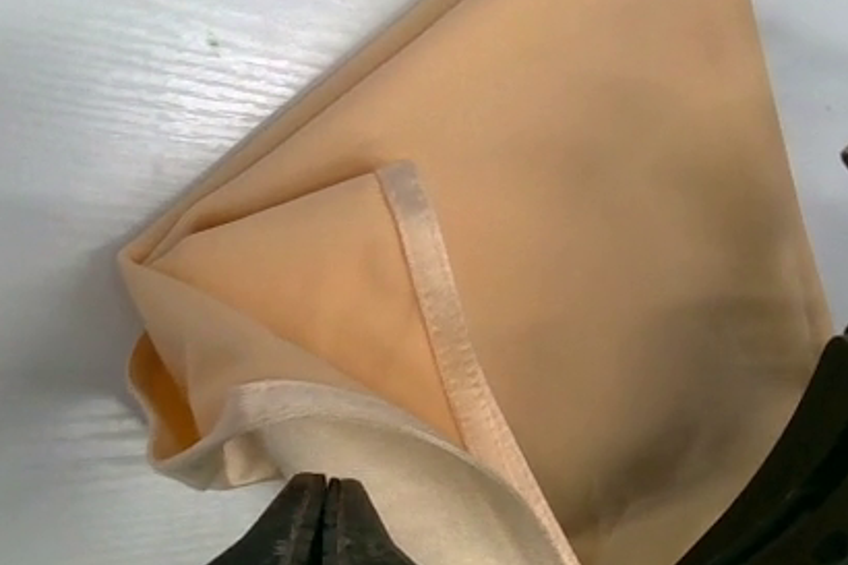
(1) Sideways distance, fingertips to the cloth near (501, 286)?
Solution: Right 0.045m.
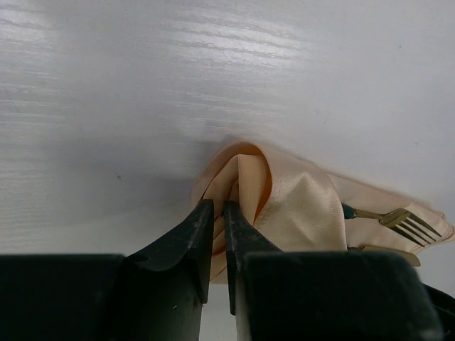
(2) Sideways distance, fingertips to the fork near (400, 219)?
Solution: Right 0.154m.
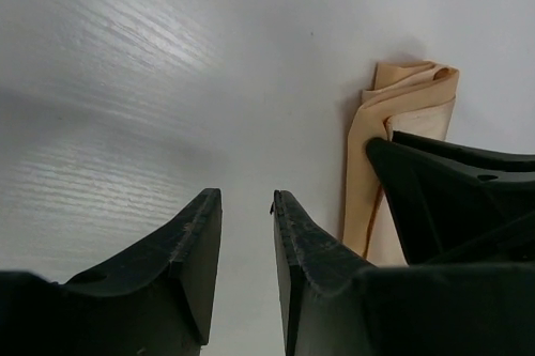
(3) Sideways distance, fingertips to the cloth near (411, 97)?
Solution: Right 0.097m.
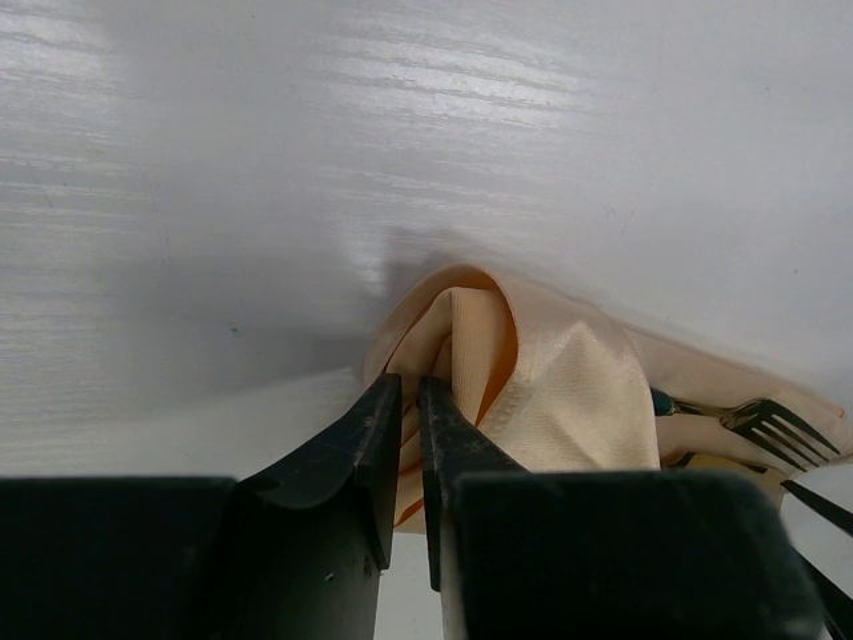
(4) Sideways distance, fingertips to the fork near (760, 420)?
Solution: Right 0.151m.
